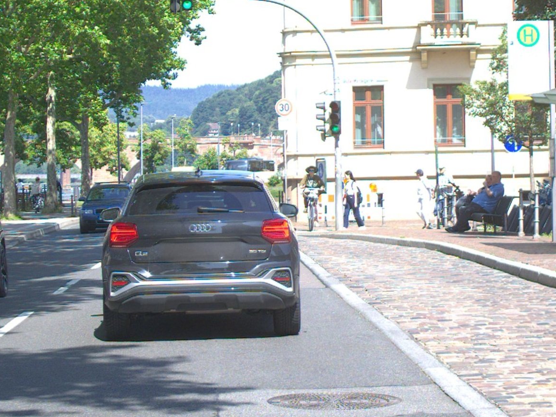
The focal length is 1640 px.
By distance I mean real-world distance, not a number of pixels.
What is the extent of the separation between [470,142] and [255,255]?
4165 centimetres

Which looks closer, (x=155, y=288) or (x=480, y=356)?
(x=480, y=356)

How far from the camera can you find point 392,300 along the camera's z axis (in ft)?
59.5

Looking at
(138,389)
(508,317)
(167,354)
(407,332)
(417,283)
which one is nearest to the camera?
(138,389)

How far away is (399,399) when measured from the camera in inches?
421

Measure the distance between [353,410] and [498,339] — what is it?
12.5 ft

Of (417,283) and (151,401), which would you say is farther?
(417,283)

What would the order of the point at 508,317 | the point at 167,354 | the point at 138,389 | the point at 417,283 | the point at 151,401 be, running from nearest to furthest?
the point at 151,401, the point at 138,389, the point at 167,354, the point at 508,317, the point at 417,283

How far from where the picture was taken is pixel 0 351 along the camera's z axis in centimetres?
1412

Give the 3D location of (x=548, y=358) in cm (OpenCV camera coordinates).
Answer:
(204, 112, 1244)

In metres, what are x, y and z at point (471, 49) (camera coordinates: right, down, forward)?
(6.44, -5.26, 54.57)

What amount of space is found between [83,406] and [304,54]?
4524 cm

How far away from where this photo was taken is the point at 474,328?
14759 millimetres

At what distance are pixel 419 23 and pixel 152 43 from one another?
33.0 feet

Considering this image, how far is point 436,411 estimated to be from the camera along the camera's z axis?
10099 millimetres

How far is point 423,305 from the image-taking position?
17174 millimetres

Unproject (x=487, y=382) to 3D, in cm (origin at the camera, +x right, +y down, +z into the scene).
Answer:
(143, 118, 1121)

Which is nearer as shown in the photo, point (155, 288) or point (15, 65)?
point (155, 288)

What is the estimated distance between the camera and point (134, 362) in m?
13.2

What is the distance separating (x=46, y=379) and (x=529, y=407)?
12.9ft

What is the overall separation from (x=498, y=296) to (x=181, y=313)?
5.54m

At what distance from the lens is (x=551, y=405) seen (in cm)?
998

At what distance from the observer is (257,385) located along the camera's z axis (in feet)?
37.2
